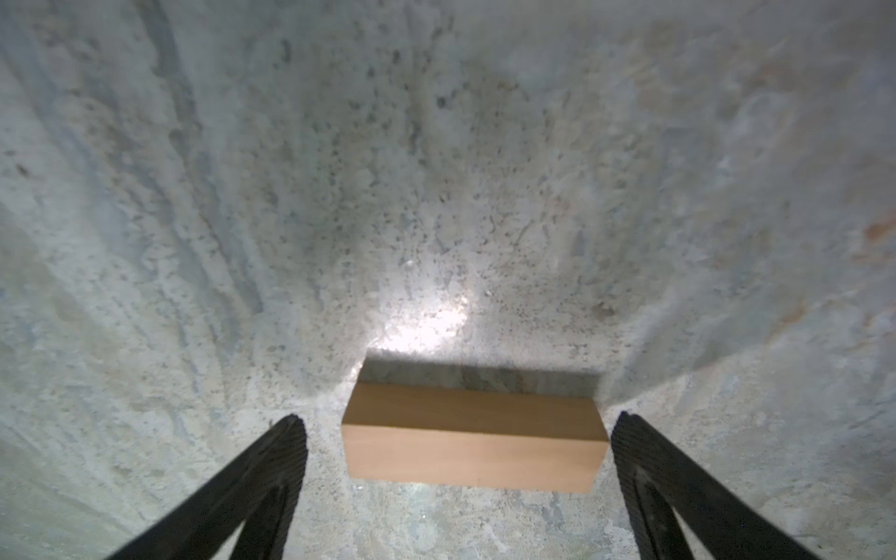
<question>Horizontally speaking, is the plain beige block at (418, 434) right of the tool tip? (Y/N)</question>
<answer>N</answer>
